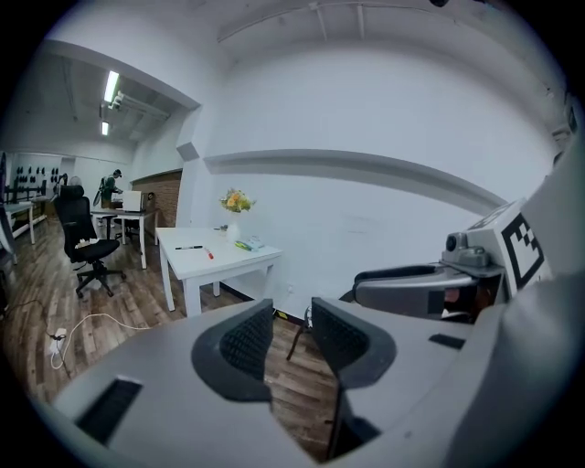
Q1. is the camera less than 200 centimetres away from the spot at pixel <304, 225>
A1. yep

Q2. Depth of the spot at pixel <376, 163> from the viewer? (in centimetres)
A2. About 79.3 centimetres from the camera.

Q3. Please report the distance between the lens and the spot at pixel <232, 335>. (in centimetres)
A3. Roughly 6.1 centimetres from the viewpoint.

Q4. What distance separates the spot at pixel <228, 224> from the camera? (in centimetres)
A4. 136.3 centimetres from the camera.

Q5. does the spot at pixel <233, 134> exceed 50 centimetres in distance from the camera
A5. yep

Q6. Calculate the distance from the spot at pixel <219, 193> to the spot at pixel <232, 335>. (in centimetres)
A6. ~163.1 centimetres

